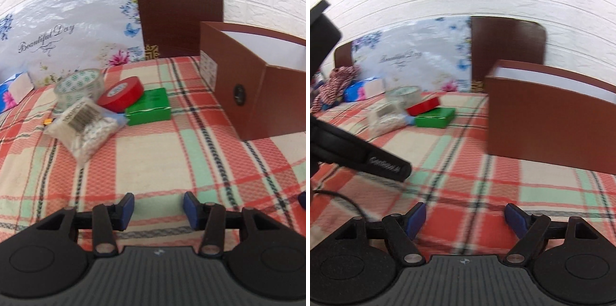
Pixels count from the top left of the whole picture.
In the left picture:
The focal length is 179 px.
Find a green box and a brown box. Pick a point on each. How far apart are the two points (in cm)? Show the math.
Green box: pixel (149, 108), depth ≈ 22.2 cm
Brown box: pixel (280, 95), depth ≈ 14.5 cm
Offset in the image plane ≈ 13.7 cm
Depth offset = 22.2 − 14.5 = 7.7 cm
Distance = √(offset in the image plane² + depth offset²) = √(13.7² + 7.7²) = 15.7 cm
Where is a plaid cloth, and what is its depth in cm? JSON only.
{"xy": [153, 153], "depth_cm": 19.7}
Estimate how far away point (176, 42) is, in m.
0.37
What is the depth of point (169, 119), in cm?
23.2
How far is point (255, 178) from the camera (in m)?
0.17
